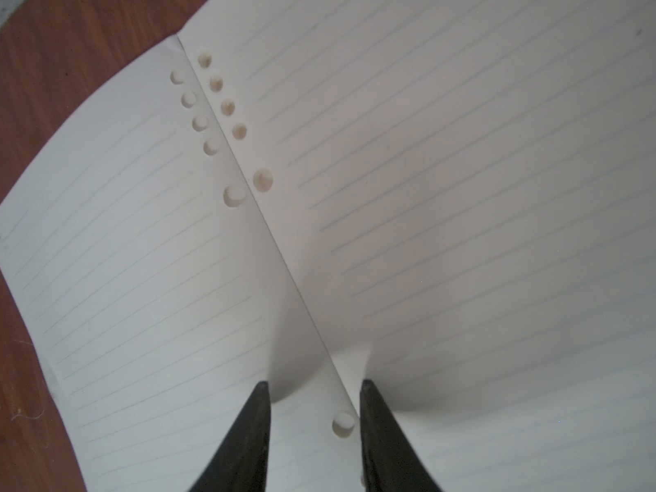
The approach depth from the fingertips to the page located at [488, 146] is about 28 mm.
To center on the notebook located at [408, 193], the arm must translate right.
Moving straight along its axis, the tool tip reaches the level of the notebook located at [408, 193] after 29 mm.
The off-center distance of the page located at [488, 146] from the gripper centerline is 52 mm to the right.
The gripper's vertical error to the notebook located at [408, 193], expressed in its own frame, is 60 mm up.
To point straight at the page located at [488, 146], the robot's hand shifts in its camera picture up.
